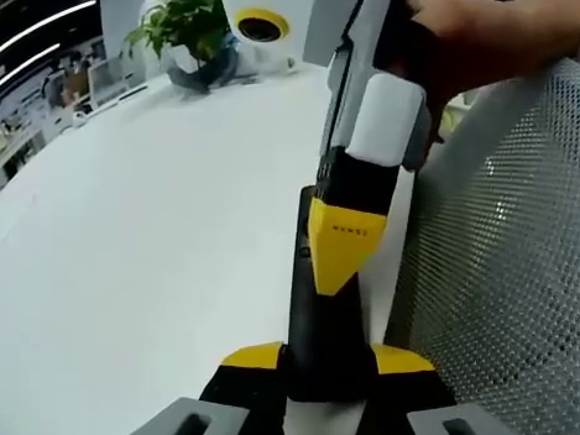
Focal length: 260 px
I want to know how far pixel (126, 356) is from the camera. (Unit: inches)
The depth is 5.1 in.

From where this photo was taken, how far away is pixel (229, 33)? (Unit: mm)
Roughly 514 mm from the viewpoint.

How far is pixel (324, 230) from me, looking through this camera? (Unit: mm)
Maybe 105 mm.

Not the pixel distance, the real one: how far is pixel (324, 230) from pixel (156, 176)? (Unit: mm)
I'd say 252 mm.

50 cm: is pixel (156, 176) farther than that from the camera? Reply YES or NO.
NO.

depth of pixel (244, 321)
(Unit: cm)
Maybe 14.5 cm.

